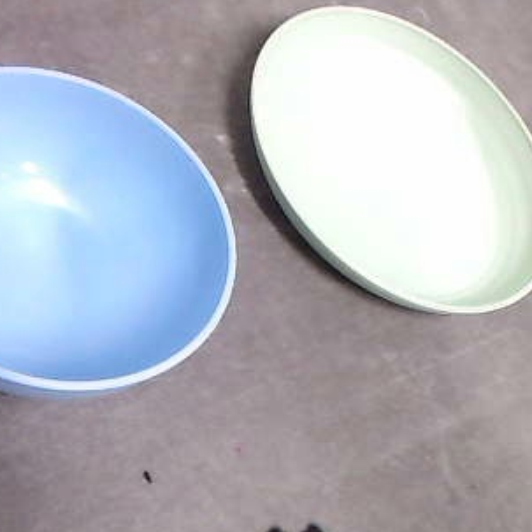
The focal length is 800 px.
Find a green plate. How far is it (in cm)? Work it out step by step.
Pixel: (397, 157)
Edge pixels: (273, 34), (530, 291)
Size in pixels = √((530 - 273)² + (291 - 34)²) = 363 px
Actual size ≈ 20.0 cm
Depth = focal length · actual size / size in pixels = 800 · 20.0 / 363 = 44.1 cm
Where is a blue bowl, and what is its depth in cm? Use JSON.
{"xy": [43, 230], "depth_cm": 33.9}
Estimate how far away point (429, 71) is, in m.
0.50
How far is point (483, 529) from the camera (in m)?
0.40
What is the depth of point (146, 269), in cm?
34.4
